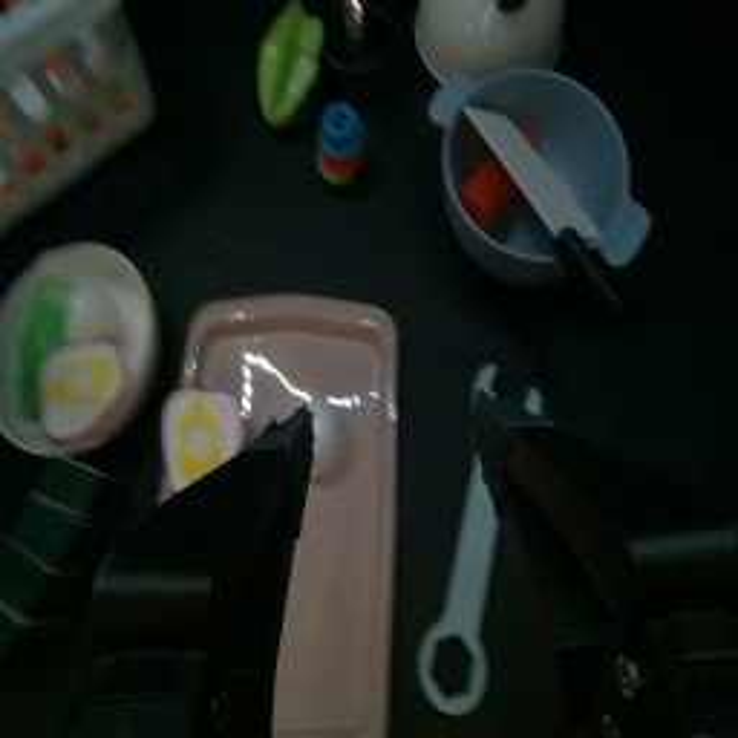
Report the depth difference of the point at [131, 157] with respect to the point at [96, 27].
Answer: around 8.3 centimeters
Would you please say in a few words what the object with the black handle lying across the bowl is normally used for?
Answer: Cutting or slicing food.
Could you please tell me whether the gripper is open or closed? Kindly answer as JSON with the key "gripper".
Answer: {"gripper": "open"}
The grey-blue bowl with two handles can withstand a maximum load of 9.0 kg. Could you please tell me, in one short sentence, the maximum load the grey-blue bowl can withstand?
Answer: The grey-blue bowl can withstand a maximum load of 9.0 kg.
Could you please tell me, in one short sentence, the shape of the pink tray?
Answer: The pink tray is rectangular with rounded corners.
